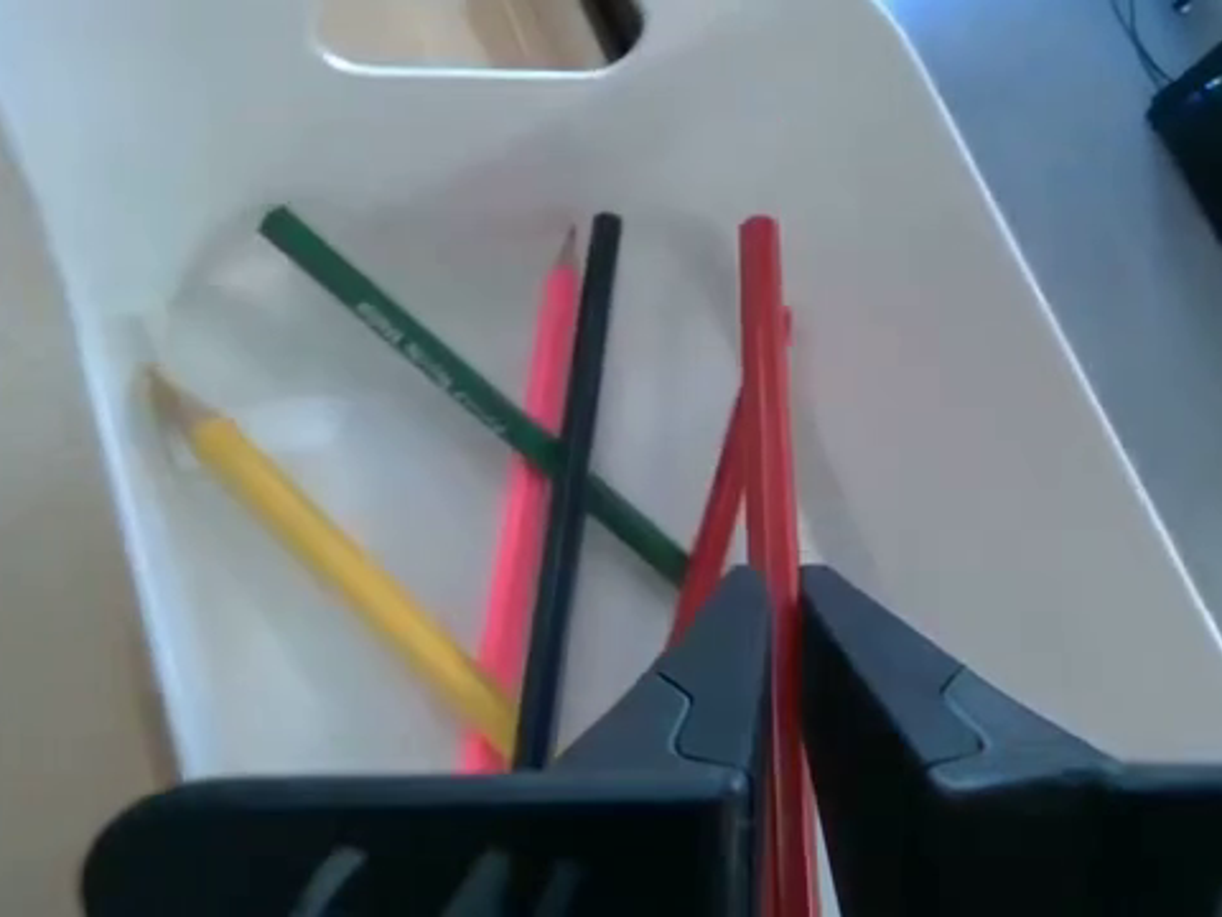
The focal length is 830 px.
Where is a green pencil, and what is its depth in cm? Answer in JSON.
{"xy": [467, 390], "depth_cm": 15.8}
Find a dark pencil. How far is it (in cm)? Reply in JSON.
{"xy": [568, 485], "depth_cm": 15.8}
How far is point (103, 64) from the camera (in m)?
0.10
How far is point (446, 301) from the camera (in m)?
0.17
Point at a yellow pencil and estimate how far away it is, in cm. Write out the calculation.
Location: (329, 546)
Edges: (146, 371), (515, 737)
Span in the image = sqrt((515 - 146)^2 + (737 - 371)^2) = 520 px
Real span ≈ 9.3 cm
Distance = focal length * real span / span in the image = 830 * 9.3 / 520 = 14.8 cm
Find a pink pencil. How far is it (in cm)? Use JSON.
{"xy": [525, 510], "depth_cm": 16.3}
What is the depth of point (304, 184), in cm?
14.5
